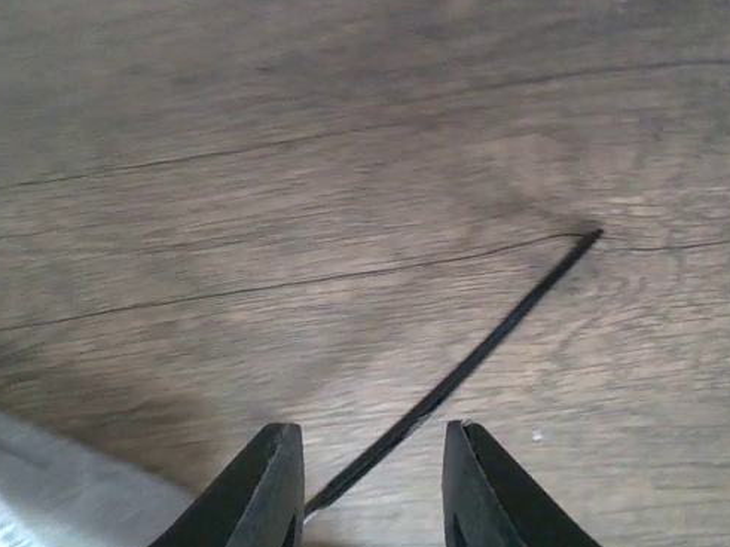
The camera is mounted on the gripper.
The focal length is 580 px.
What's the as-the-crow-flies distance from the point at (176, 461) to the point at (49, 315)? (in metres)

Approx. 0.058 m

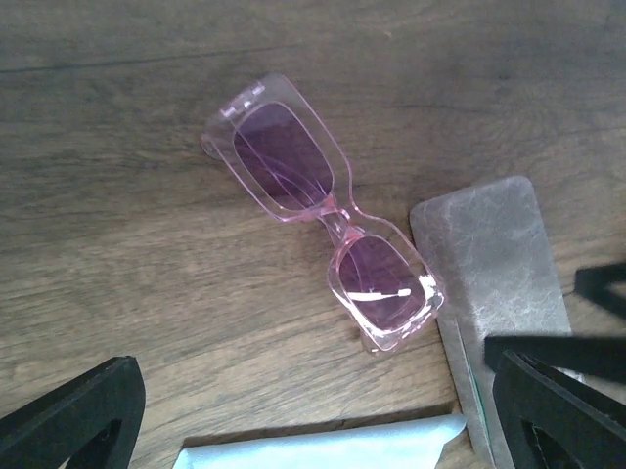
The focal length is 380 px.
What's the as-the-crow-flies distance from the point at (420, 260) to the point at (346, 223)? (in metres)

Approx. 0.042 m

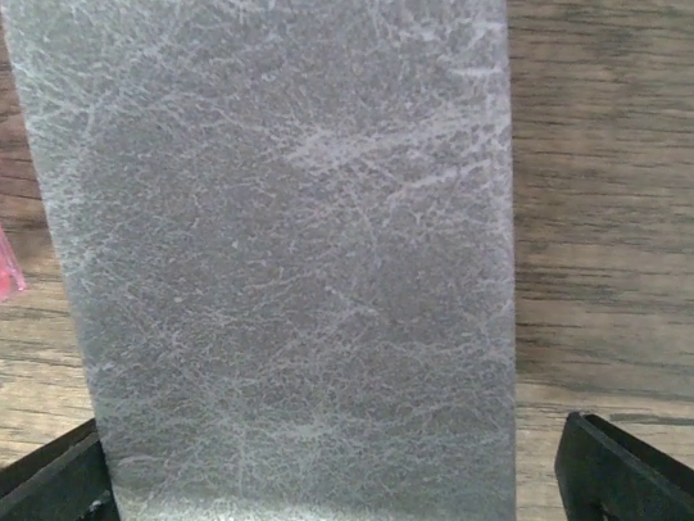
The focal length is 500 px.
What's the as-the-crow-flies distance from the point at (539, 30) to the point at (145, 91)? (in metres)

Approx. 0.070 m

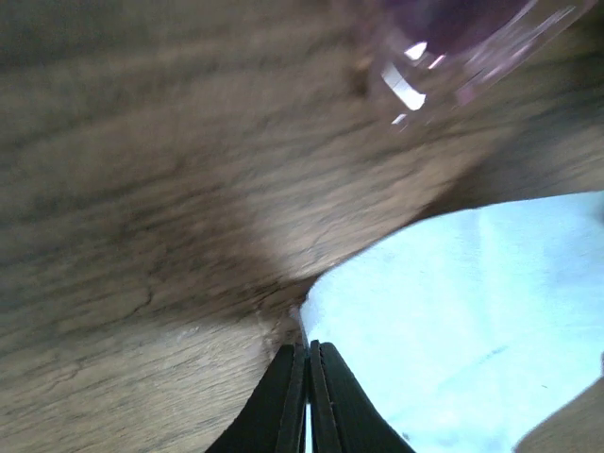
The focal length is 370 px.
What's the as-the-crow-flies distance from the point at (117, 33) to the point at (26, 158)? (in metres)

Approx. 0.031 m

